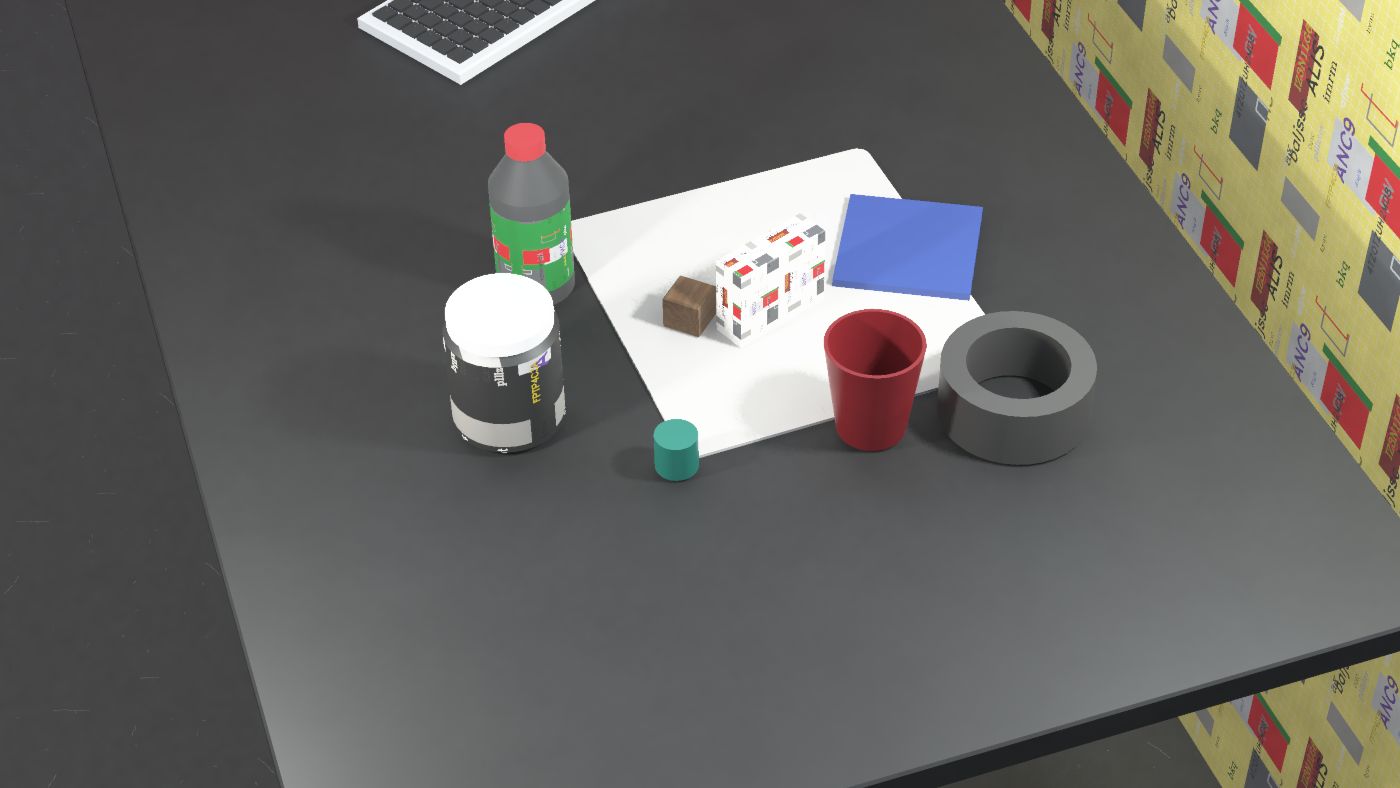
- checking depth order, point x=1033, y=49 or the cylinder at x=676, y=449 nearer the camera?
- the cylinder at x=676, y=449
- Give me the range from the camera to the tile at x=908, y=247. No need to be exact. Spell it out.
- six feet
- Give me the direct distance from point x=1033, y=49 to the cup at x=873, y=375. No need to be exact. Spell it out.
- two feet
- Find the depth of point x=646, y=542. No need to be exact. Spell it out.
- six feet
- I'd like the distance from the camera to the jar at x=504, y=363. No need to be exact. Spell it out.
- six feet
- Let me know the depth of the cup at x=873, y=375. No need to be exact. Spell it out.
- six feet
